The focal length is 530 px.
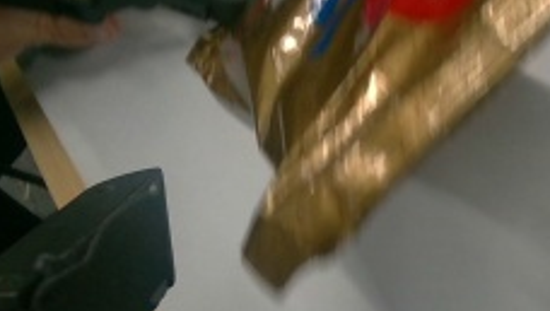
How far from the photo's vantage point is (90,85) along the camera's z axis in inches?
11.80

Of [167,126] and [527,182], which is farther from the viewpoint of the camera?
[167,126]

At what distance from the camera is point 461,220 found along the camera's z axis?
5.84 inches

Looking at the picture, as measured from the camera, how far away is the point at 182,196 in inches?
8.90

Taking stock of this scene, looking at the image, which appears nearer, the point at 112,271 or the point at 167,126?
the point at 112,271

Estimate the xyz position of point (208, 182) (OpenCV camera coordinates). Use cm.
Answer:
(-2.5, 1.1, 21.9)

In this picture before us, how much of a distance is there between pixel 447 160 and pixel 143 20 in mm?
197

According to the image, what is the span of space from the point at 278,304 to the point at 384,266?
0.040 m

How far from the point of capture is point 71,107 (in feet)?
0.996

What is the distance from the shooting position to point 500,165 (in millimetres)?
147

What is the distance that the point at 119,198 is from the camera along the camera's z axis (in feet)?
0.263

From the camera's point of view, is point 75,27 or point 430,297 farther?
point 75,27

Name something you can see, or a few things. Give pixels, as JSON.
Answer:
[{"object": "bag", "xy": [396, 25]}]

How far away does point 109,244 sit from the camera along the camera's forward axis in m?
0.074

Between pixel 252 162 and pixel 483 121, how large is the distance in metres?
0.091

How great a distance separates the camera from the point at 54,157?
296mm

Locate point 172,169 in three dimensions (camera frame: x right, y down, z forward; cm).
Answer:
(-4.2, 0.6, 23.6)

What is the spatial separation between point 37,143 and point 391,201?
0.726 ft
